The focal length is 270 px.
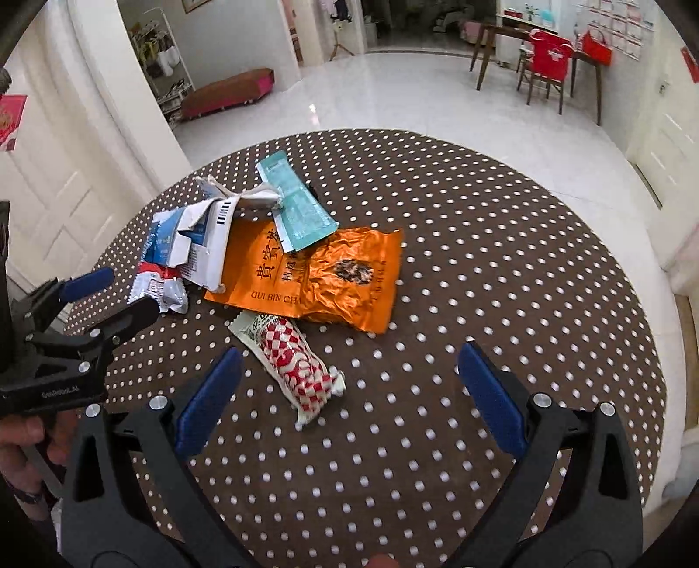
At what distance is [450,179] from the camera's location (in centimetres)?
16.9

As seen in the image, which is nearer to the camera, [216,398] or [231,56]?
[216,398]

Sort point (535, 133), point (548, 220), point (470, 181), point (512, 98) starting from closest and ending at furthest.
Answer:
1. point (548, 220)
2. point (470, 181)
3. point (535, 133)
4. point (512, 98)

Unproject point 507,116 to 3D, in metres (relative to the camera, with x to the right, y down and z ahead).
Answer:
(1.225, -1.217, 1.585)

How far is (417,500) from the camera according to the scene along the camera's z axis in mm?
77

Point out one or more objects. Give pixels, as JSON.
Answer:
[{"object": "teal paper sleeve", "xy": [297, 210]}, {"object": "red-and-white chequered snack wrapper", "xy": [297, 363]}, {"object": "crinkled orange foil tea bag", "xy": [332, 280]}]

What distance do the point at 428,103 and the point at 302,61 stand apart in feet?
8.30

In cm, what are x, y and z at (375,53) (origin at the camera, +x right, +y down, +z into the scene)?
(38.0, -326.8, 306.7)

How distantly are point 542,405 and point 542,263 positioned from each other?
0.305 ft

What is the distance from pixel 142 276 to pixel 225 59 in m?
3.49

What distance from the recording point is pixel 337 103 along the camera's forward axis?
195.7 centimetres

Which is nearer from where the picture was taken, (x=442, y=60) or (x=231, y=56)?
(x=231, y=56)

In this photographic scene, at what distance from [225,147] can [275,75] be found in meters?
1.34

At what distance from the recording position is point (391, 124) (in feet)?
5.26

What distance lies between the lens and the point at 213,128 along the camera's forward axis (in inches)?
86.09

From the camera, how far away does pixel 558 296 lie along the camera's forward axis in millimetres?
112

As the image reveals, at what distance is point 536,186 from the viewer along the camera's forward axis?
0.15 metres

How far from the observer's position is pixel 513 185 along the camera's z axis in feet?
0.52
